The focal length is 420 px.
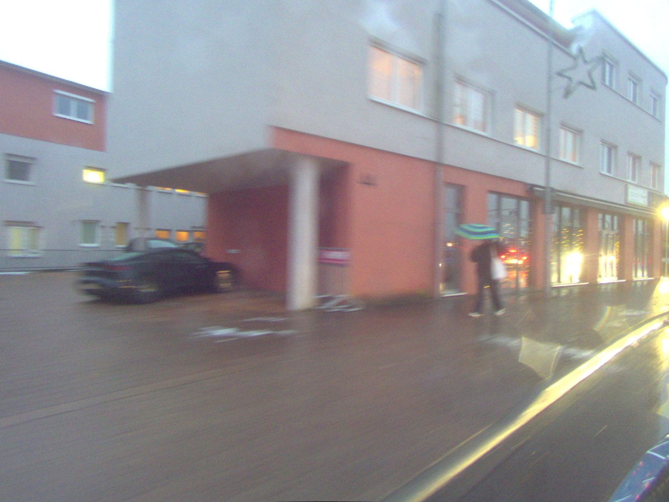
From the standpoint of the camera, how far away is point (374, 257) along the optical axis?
922 centimetres

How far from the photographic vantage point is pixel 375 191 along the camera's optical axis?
30.2 feet

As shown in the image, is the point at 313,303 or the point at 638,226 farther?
the point at 638,226

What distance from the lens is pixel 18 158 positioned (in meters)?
21.0

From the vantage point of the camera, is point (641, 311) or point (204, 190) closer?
point (641, 311)

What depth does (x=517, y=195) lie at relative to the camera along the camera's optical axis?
43.5ft

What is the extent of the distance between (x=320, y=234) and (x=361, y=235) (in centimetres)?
234

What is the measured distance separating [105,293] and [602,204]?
1710 cm

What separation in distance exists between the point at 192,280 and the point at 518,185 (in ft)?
32.5

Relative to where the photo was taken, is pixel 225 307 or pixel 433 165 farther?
pixel 433 165

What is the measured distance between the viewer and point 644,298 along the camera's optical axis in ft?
38.9

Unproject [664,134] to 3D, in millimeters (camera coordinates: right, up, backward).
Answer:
(16705, 5708, -21311)

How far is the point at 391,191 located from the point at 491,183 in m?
4.11

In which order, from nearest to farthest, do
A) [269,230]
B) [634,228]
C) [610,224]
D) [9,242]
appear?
1. [269,230]
2. [610,224]
3. [634,228]
4. [9,242]

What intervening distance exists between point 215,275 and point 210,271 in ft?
0.58

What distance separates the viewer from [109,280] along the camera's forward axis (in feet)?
29.6

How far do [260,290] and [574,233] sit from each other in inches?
469

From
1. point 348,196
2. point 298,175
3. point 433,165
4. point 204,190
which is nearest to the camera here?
point 298,175

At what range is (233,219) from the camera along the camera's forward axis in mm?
13340

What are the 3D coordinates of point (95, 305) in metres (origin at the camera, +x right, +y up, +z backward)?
(-5.23, -1.14, -8.98)

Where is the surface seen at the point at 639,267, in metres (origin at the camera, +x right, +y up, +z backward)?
(14.53, -0.73, -20.06)

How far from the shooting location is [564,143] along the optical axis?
14.4m

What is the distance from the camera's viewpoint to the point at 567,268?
53.7ft
